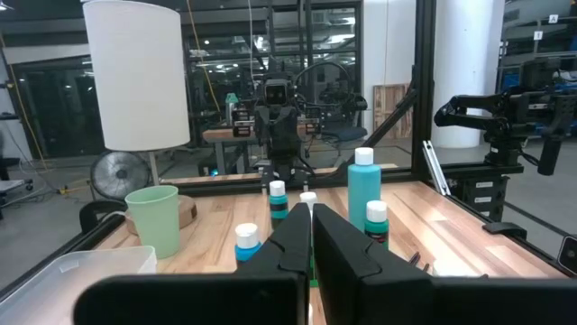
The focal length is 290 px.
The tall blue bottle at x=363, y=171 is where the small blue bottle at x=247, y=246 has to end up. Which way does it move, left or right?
Right.
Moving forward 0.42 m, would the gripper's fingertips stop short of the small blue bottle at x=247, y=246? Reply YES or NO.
NO.
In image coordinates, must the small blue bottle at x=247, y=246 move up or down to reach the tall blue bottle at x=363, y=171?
Up.
